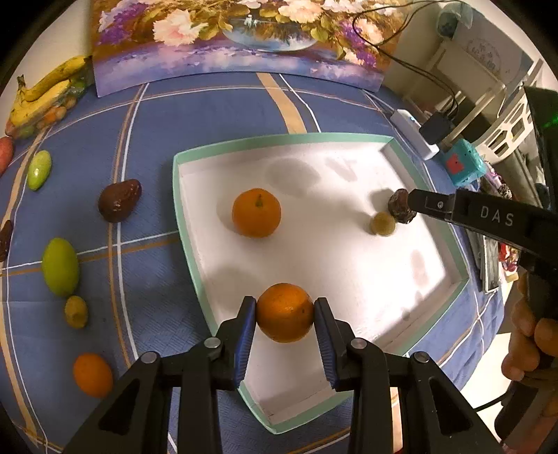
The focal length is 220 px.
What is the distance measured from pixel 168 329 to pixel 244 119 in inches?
9.16

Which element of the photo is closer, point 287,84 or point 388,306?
point 388,306

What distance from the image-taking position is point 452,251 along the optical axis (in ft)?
0.717

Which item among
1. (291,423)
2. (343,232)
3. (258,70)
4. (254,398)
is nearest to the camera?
(291,423)

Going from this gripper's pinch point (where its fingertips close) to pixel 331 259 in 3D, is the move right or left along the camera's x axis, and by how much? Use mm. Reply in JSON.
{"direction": "right", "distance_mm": 44}

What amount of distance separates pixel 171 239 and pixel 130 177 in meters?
0.085

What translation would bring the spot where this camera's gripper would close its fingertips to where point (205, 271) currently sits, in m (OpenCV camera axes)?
(-0.058, -0.015, 0.025)

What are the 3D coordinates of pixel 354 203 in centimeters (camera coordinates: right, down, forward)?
(7.8, -4.6, 21.8)

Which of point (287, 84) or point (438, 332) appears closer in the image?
point (438, 332)

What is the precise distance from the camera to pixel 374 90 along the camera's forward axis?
366 mm

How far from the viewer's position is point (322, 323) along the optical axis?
9.4cm

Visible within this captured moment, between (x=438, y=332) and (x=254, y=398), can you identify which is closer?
(x=254, y=398)

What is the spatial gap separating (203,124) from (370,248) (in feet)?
0.751

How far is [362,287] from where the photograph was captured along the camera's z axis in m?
0.184

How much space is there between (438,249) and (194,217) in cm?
29.6

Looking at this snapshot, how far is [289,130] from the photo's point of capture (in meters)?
0.230

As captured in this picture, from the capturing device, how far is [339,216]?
20.6 centimetres

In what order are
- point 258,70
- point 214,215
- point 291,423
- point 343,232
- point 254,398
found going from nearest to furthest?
point 291,423, point 254,398, point 214,215, point 343,232, point 258,70

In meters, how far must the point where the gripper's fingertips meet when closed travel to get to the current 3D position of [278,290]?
0.022

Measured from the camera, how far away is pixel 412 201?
147 millimetres

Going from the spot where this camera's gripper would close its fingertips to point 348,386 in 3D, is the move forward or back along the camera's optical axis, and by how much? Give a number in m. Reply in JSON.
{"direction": "back", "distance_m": 0.070}

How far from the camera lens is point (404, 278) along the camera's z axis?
7.94 inches

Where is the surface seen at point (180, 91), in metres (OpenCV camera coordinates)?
(-0.146, -0.221, 0.222)

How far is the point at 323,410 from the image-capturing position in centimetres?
11.3

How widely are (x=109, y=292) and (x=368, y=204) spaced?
0.879 ft

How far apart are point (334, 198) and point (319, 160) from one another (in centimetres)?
5.2

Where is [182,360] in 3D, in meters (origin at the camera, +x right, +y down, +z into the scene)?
(-0.038, 0.044, 0.068)
